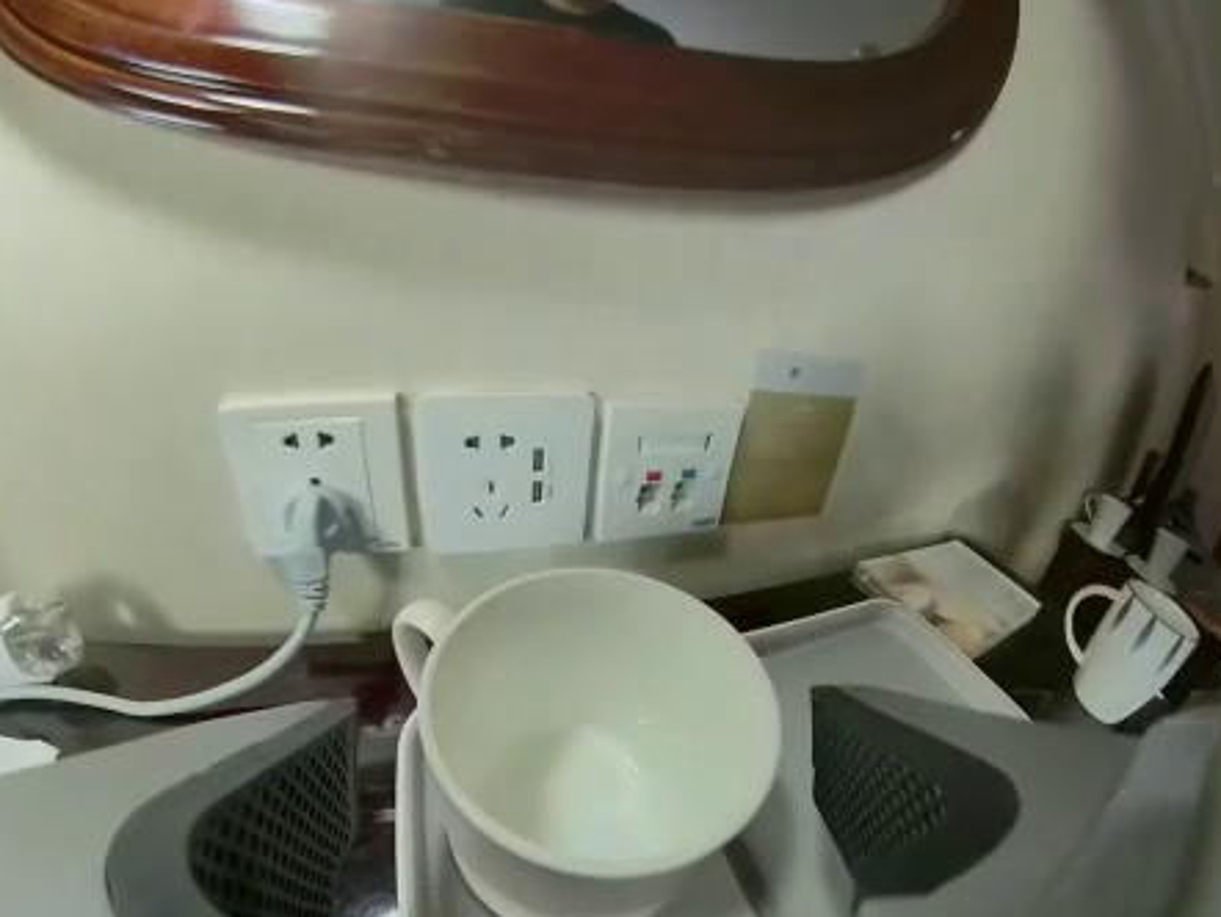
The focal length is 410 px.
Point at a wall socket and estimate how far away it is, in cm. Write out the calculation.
Pixel: (495, 470)
Opposite edges: (415, 472), (589, 472)
Apparent size = 589 − 415 = 174 px
Physical size ≈ 9.1 cm
Distance from the camera = focal length × physical size / apparent size = 410 × 9.1 / 174 = 21.4 cm
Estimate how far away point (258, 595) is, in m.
0.203
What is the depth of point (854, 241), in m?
0.217
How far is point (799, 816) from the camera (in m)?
0.139
